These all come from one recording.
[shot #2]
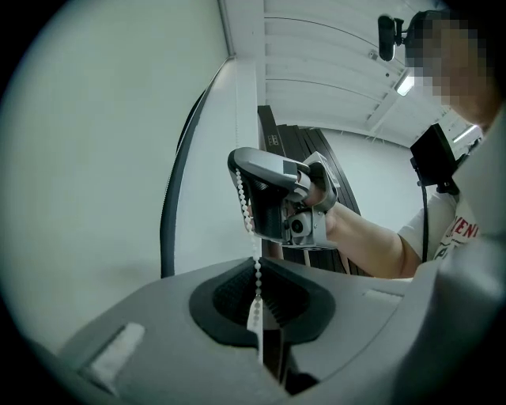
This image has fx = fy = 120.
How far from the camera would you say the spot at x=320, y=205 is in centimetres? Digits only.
15
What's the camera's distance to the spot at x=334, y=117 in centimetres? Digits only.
149
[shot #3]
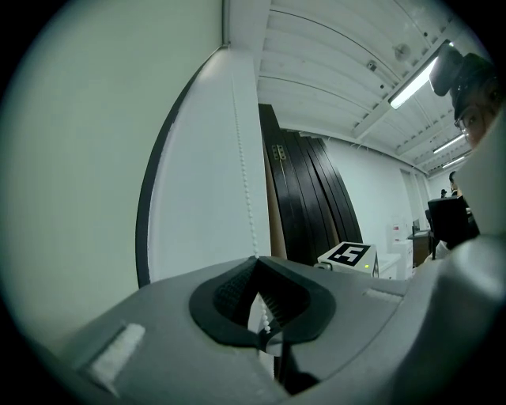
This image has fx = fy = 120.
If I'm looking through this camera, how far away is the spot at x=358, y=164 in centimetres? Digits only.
172
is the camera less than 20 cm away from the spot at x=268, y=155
no
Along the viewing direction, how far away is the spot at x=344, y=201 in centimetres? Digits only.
45
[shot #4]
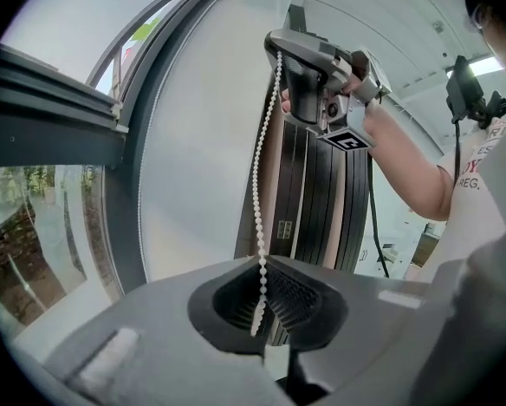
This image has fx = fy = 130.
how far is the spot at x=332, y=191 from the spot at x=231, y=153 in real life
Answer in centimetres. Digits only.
39
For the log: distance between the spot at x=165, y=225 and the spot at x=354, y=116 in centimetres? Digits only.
42
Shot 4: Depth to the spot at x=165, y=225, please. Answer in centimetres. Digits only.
30
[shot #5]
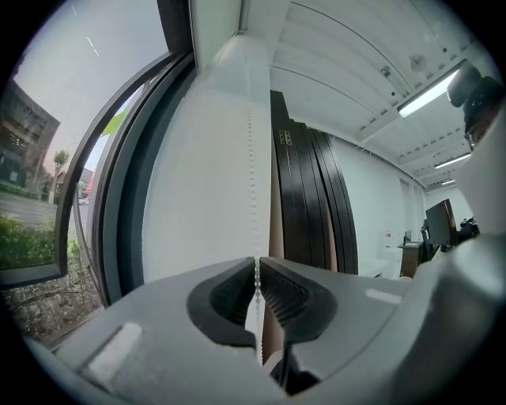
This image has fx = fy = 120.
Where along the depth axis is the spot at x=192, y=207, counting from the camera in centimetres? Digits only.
21
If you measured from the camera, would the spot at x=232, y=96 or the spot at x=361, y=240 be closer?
spot at x=232, y=96
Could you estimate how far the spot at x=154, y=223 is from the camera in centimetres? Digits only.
19
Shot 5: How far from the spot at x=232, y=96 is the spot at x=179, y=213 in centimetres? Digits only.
35
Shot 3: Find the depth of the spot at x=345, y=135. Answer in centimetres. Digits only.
165
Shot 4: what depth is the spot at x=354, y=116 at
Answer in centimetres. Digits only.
11
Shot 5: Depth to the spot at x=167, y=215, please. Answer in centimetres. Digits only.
20
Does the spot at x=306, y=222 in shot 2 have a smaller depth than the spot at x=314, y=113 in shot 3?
yes
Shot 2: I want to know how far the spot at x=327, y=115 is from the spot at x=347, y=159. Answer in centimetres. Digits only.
77
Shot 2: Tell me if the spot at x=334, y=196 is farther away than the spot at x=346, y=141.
no
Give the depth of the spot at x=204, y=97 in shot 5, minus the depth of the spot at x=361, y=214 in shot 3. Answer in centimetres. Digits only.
-120
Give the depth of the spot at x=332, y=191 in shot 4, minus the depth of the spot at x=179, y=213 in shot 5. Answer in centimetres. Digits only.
24
